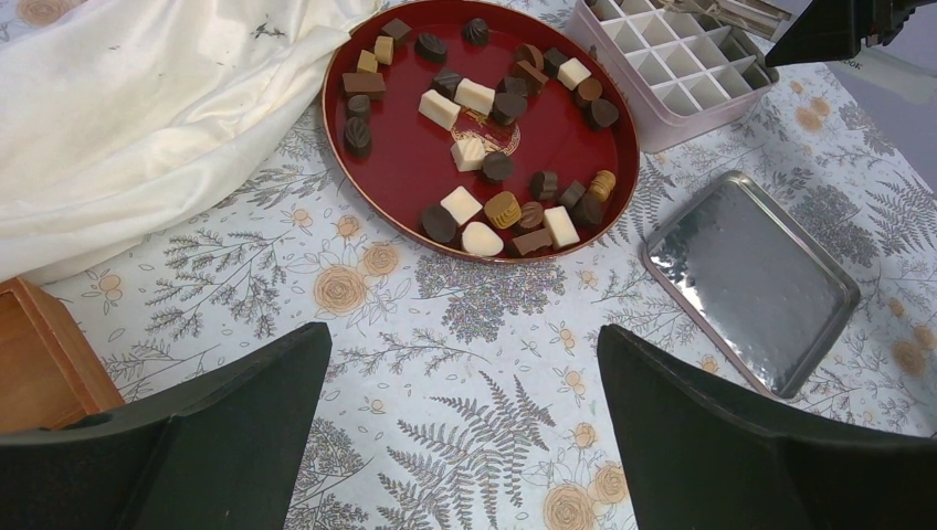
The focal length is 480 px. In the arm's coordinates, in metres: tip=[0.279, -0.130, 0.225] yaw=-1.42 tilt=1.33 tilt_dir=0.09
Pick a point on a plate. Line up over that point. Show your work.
Plate: pixel (398, 155)
Where the gripper would land: (400, 424)
Offset right in the picture ≈ -0.018 m
Offset up in the picture ≈ 0.228 m
Picture right, in the arm's axes = (cos(yaw), sin(yaw)) = (cos(-1.42), sin(-1.42)) = (0.150, -0.989)
Picture up, in the arm's axes = (-sin(yaw), cos(yaw)) = (0.989, 0.150)
Move = offset right × picture right + offset up × picture up = -0.018 × (0.150, -0.989) + 0.228 × (0.989, 0.150) = (0.223, 0.052) m
Goal = tip + move = (0.279, -0.130) + (0.223, 0.052) = (0.502, -0.078) m
Length of the move = √(0.223² + 0.052²) = 0.229 m
Lined up before the move (within 0.02 m)? 0.229 ≥ 0.02, so no
